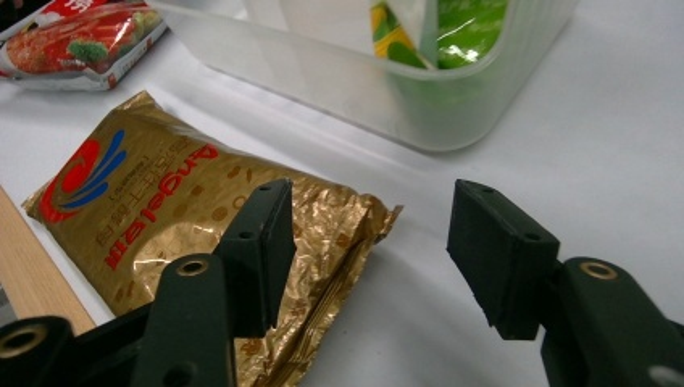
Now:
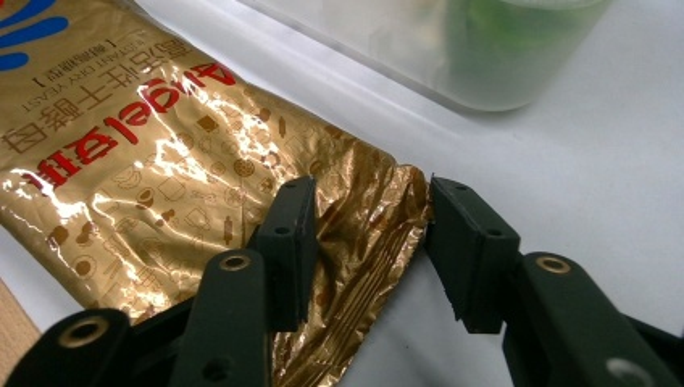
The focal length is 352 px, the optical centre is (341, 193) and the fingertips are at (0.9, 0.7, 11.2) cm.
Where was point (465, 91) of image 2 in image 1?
[423, 137]
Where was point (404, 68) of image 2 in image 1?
[374, 124]
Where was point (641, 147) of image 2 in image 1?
[588, 164]
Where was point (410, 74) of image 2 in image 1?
[380, 128]
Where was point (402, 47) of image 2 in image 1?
[370, 108]
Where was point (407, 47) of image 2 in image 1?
[374, 107]
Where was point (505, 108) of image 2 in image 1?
[460, 146]
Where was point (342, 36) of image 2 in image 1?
[327, 104]
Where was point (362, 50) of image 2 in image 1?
[342, 114]
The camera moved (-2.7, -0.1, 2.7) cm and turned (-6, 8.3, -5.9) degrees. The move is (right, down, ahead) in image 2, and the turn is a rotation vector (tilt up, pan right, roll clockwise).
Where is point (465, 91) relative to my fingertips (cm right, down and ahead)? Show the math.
In image 1: (423, 137)
Lens distortion: small
Without the rotation = (423, 137) rotated by (6, -8.3, 5.9) degrees = (379, 106)
Parallax in x = 379 - 465 = -86 px
Pixels from centre = 379 - 341 = 38 px
Depth = (focal length · move right - pixels from centre · move ahead) / parallax = (352 · (-2.7) - 38 · 2.7) / (-86) = (-950.4 - 102.6) / (-86) = -1053 / (-86) = 12.2 cm
Right of the camera = (x - centre x) · depth / focal length = (465 - 341) · 12.2 / 352 = 4.3 cm
Down from the camera = (y - centre y) · depth / focal length = (91 - 193) · 12.2 / 352 = -3.5 cm
Offset = (right, down, depth) - fingertips = (4.3, -3.5, 12.2) - (0.9, 0.7, 11.2) = (3.4, -4.2, 1.0) cm
If I closed now, would that point be between the fingertips? no
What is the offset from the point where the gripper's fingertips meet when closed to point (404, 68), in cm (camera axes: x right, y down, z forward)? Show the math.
In image 1: (374, 124)
Lens distortion: small
Without the rotation = (374, 124) rotated by (6, -8.3, 5.9) degrees = (332, 86)
Parallax in x = 332 - 404 = -72 px
Pixels from centre = 332 - 341 = -9 px
Depth = (focal length · move right - pixels from centre · move ahead) / parallax = (352 · (-2.7) - (-9) · 2.7) / (-72) = (-950.4 - (-24.3)) / (-72) = -926.1 / (-72) = 12.9 cm
Right of the camera = (x - centre x) · depth / focal length = (404 - 341) · 12.9 / 352 = 2.3 cm
Down from the camera = (y - centre y) · depth / focal length = (68 - 193) · 12.9 / 352 = -4.6 cm
Offset = (right, down, depth) - fingertips = (2.3, -4.6, 12.9) - (0.9, 0.7, 11.2) = (1.4, -5.3, 1.7) cm
If I closed now, would that point be between the fingertips? no
